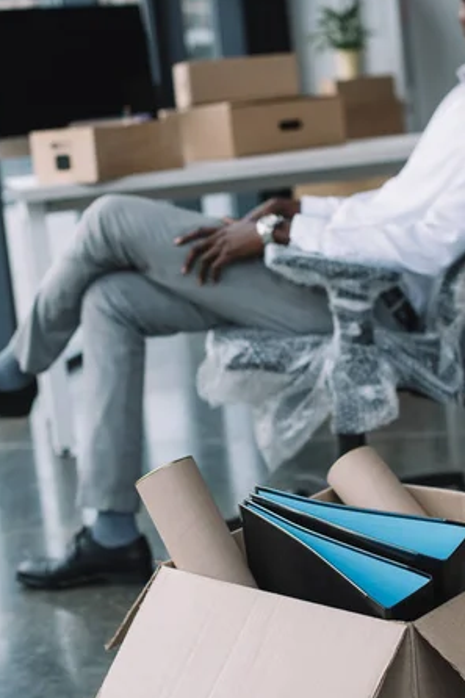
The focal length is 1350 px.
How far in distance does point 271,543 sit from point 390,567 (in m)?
0.15

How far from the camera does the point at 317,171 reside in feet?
11.9

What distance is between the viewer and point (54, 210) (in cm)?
360

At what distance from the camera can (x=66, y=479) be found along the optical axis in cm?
350

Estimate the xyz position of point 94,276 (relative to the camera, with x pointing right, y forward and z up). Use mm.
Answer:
(-276, 2705, 146)

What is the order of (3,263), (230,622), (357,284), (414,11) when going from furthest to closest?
(414,11), (3,263), (357,284), (230,622)

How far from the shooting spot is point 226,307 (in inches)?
104

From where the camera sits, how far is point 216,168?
350cm

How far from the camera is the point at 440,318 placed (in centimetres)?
262

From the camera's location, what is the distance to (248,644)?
1.34 meters

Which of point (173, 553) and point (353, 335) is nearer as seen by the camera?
point (173, 553)

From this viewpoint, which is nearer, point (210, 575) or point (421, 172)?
point (210, 575)

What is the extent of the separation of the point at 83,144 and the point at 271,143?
1.74 feet

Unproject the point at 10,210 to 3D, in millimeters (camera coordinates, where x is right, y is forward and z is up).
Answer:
(-798, 4856, 497)

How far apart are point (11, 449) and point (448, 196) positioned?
1806mm

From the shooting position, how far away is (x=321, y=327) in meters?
2.62

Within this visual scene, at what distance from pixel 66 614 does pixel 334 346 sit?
2.34ft

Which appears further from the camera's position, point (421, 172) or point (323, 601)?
point (421, 172)

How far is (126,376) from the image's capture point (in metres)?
2.65

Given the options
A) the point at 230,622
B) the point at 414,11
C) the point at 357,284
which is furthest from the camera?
the point at 414,11

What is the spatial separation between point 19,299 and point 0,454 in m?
1.23

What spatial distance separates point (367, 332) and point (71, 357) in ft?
9.40

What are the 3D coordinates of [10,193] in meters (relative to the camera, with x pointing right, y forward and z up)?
(-0.59, 3.57, 0.41)
